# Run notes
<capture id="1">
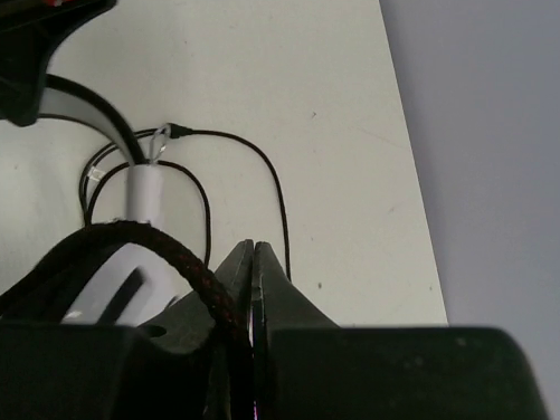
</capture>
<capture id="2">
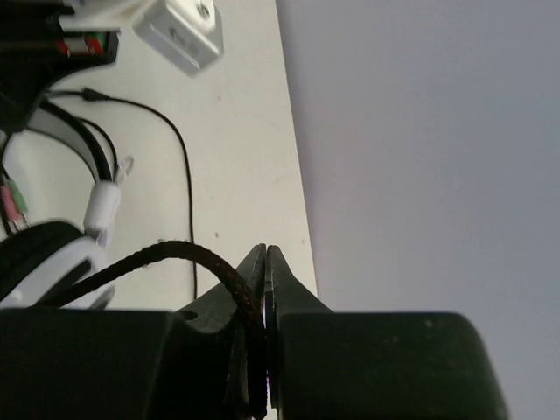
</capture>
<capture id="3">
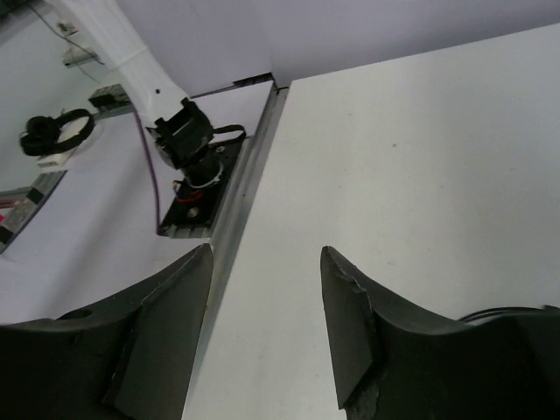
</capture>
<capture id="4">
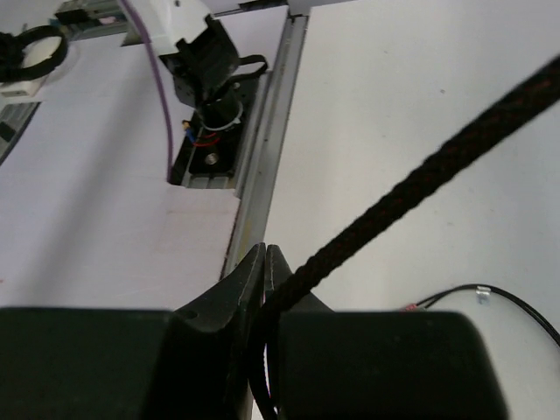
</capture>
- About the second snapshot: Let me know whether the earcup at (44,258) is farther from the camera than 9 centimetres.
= Yes.
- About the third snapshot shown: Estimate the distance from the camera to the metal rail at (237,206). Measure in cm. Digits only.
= 54.0
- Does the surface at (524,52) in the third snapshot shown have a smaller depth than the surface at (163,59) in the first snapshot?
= No.
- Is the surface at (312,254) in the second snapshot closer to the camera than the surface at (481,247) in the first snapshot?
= No.
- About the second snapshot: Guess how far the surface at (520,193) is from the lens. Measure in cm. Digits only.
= 44.4
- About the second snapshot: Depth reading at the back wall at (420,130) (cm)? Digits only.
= 50.8
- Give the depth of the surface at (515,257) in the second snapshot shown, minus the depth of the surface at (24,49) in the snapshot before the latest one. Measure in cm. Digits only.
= -144.4
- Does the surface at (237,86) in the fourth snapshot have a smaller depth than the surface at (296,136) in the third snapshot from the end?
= Yes.
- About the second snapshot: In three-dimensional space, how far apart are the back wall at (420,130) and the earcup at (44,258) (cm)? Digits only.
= 49.5
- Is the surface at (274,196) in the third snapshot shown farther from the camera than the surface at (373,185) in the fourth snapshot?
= Yes.
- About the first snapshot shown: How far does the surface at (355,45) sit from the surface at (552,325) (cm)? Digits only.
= 43.3
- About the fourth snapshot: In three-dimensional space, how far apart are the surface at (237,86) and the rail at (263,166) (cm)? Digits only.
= 17.1
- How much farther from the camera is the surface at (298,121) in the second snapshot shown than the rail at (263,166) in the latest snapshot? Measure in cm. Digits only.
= 17.8
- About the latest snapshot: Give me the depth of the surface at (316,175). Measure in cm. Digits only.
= 43.2
